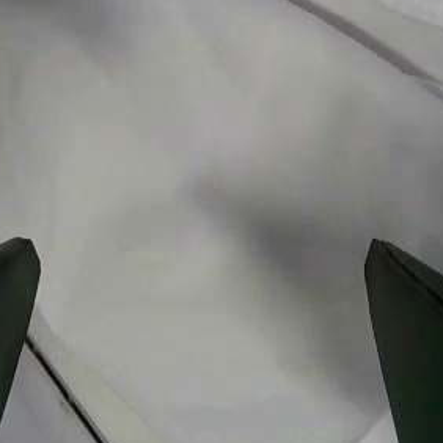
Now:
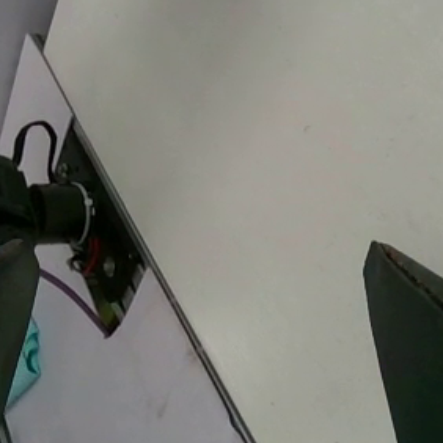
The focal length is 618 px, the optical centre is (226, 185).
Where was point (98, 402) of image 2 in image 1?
out of view
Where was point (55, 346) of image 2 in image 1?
out of view
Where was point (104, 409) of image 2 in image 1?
out of view
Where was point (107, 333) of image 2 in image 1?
hidden
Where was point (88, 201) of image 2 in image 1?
out of view
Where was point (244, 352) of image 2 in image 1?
[101, 398]
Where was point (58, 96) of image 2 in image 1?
out of view
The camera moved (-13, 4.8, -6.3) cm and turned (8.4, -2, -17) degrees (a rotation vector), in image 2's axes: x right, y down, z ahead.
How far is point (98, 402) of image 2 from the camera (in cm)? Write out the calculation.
Same point in image 1: out of view, so can't triangulate
Depth by eye ~ 64.1 cm
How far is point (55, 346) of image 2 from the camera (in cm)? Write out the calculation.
Same point in image 1: out of view, so can't triangulate
Depth by eye ~ 73.9 cm
